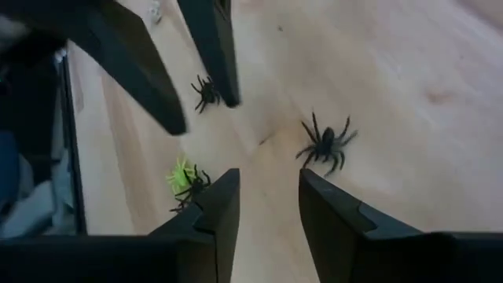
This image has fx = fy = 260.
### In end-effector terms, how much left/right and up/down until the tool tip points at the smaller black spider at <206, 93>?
4.4 cm left and 2.0 cm up

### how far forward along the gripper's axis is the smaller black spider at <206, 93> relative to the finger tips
9.8 cm

